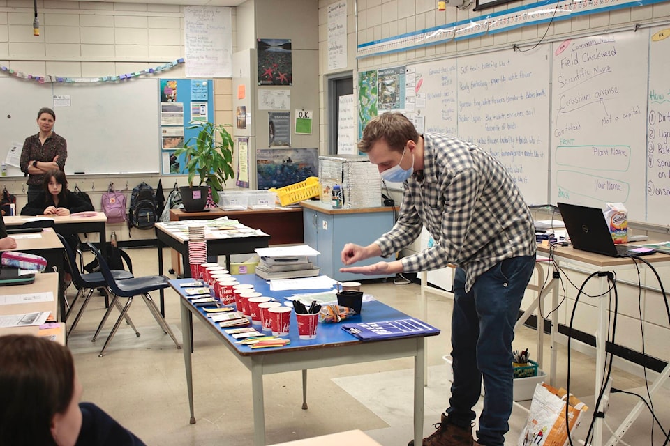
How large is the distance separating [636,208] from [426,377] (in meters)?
1.58

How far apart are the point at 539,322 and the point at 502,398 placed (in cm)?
126

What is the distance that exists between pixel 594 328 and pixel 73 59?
267 inches

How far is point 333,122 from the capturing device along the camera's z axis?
8539 mm

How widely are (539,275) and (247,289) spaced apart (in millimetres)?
1791

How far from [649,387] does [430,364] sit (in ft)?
4.13

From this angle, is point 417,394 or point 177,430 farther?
point 177,430

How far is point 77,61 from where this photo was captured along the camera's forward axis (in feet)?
28.4

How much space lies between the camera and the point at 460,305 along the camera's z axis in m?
3.03

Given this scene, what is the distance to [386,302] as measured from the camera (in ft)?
20.2

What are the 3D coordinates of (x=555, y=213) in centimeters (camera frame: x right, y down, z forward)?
(150, -6, 489)

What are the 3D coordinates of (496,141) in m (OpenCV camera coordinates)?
(1.22, -0.61, 5.44)

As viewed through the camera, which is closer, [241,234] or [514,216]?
[514,216]

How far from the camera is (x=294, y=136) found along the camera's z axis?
8664 mm

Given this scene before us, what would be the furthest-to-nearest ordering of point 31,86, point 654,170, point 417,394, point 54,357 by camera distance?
point 31,86
point 654,170
point 417,394
point 54,357

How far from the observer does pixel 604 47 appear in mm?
4383

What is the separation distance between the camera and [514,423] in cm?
359

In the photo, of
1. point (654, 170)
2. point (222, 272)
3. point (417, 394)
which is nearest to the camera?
point (417, 394)

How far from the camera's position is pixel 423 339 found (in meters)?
2.66

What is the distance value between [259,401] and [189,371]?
49.1 inches

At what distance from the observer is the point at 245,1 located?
870 cm

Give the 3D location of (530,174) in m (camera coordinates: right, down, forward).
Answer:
(1.38, -0.34, 5.10)

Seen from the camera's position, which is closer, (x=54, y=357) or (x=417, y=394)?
(x=54, y=357)
